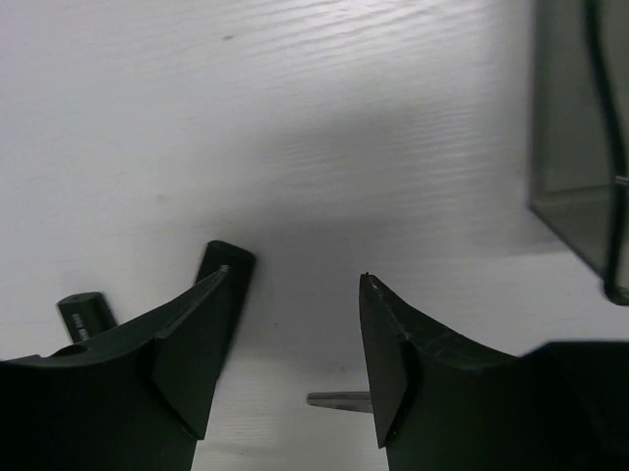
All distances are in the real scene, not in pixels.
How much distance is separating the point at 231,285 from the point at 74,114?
0.101 m

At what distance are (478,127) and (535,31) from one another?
35mm

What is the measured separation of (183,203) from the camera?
0.175 meters

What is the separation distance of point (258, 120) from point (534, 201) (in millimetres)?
116

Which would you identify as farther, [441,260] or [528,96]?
[441,260]

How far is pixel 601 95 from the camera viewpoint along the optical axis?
136 millimetres

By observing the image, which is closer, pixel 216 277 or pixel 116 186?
pixel 216 277

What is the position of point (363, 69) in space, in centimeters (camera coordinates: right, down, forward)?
(2.1, -6.4, 14.3)

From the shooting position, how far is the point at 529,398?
40mm

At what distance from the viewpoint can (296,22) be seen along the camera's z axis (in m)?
0.140

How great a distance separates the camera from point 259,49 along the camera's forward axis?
14.5cm

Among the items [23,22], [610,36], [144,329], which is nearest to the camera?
[144,329]

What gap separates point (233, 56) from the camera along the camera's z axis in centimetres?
14.7

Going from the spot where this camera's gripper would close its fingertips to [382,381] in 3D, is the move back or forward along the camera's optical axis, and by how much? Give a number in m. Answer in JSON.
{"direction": "back", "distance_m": 0.049}

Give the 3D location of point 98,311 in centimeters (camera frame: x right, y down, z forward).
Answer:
(-10.9, 3.8, 20.0)

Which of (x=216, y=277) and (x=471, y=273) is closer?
(x=216, y=277)

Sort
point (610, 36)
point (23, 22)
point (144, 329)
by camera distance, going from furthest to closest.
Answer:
1. point (23, 22)
2. point (610, 36)
3. point (144, 329)

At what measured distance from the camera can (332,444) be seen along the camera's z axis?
22.3 centimetres

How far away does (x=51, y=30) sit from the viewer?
15.2 centimetres

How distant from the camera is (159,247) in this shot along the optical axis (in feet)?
0.610

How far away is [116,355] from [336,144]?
0.114 metres

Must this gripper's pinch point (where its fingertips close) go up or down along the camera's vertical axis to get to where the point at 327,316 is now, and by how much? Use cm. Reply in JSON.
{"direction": "down", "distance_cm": 2.1}

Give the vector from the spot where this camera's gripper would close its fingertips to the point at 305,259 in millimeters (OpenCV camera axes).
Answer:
(4, -7, 29)

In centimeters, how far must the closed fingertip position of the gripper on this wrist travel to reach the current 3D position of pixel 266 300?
4.5

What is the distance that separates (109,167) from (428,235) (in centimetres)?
14.4

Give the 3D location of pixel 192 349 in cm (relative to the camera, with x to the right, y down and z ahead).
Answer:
(-3.1, 3.0, 10.3)
